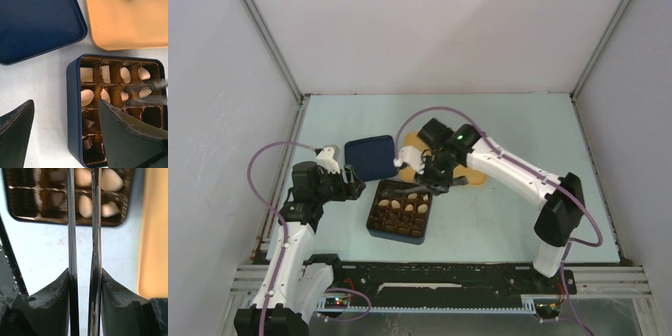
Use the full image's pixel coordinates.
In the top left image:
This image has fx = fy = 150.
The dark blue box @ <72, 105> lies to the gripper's right.
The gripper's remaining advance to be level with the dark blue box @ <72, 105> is 0.055 metres.
